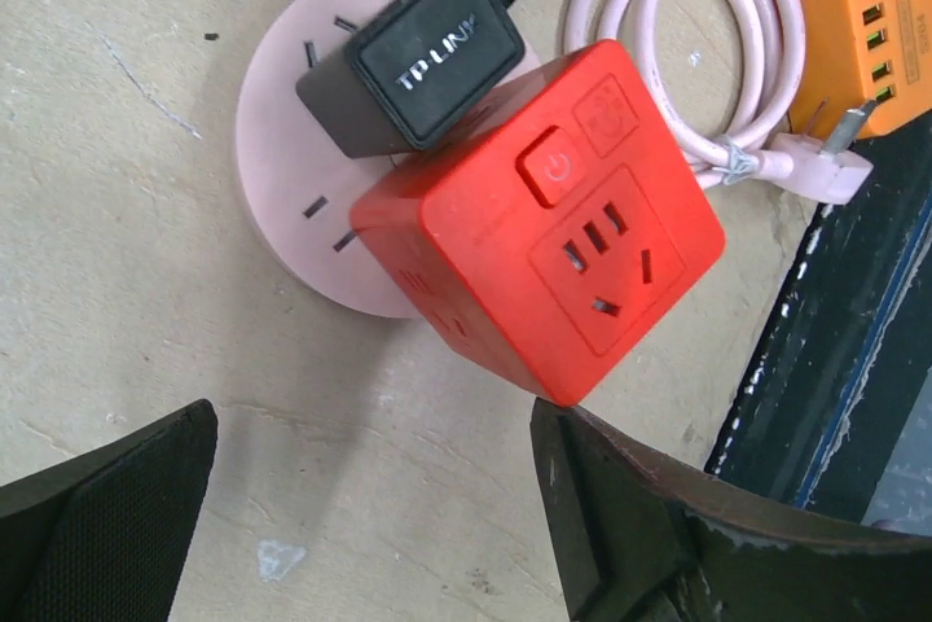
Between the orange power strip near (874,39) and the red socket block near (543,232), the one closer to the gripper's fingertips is the red socket block.
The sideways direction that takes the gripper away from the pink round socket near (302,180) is right.
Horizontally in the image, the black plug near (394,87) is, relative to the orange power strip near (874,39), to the left.
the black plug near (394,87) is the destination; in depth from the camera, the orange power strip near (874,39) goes closer
